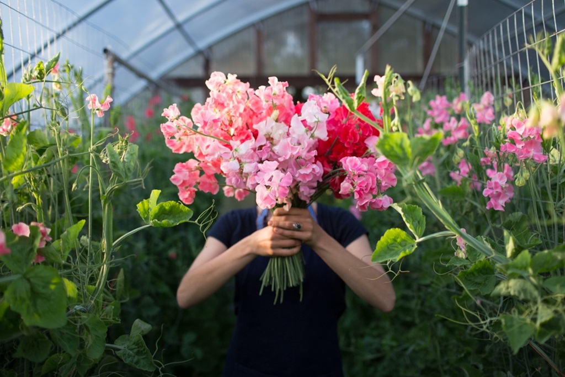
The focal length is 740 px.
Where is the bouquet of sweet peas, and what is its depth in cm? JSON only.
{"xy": [277, 153], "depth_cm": 114.1}
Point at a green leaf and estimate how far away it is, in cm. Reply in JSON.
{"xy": [39, 297], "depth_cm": 92.9}
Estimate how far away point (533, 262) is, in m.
0.911
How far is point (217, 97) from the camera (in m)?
1.181
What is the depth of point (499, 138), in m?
1.160
